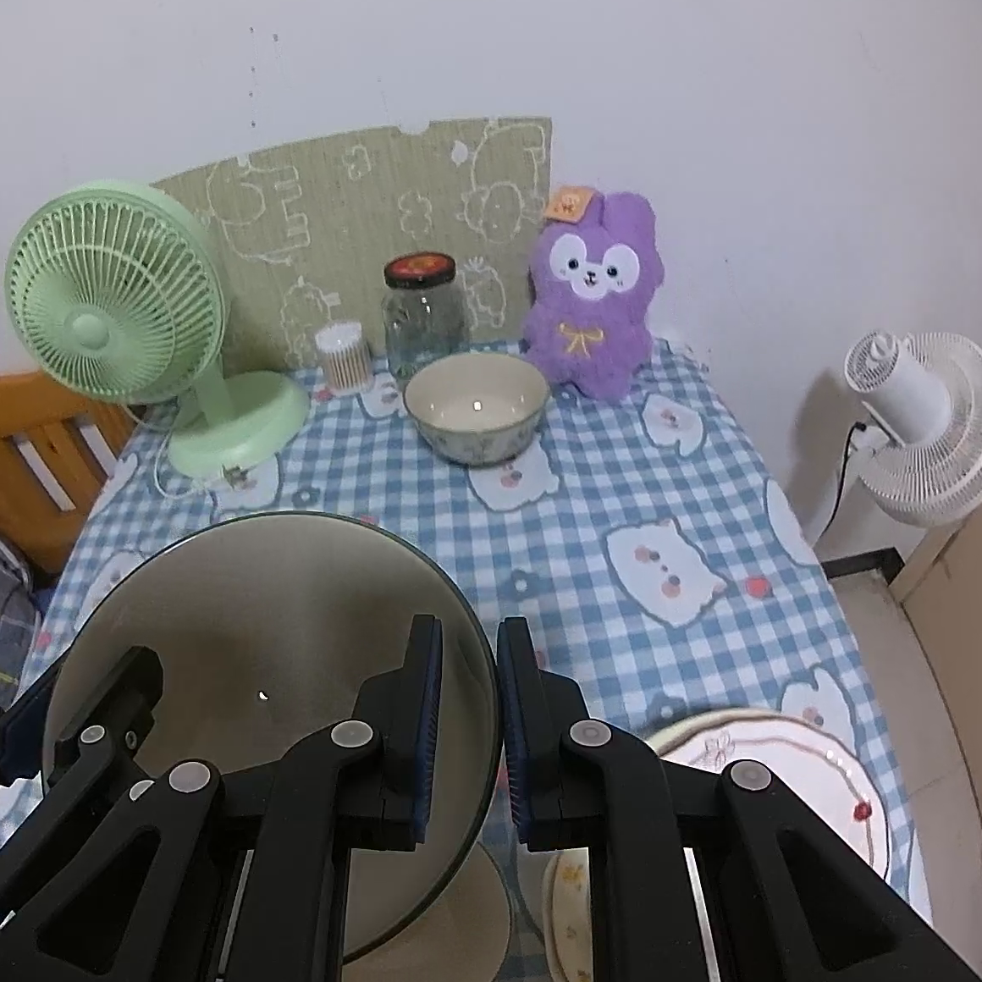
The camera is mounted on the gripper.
Which way, right or left, should you tell someone standing behind the camera and facing the same way to turn so the green fan is straight ahead?
left

If the arm slides the purple plush to the right in the image, does that move it away from or toward the green fan?
away from

If a torch held at the camera lights two identical objects, which ends up lit more weakly, the purple plush or the green fan?
the purple plush

If a fog effect that thickens with distance were added to this image, which of the purple plush or the green fan would stay more clearly visible?
the green fan

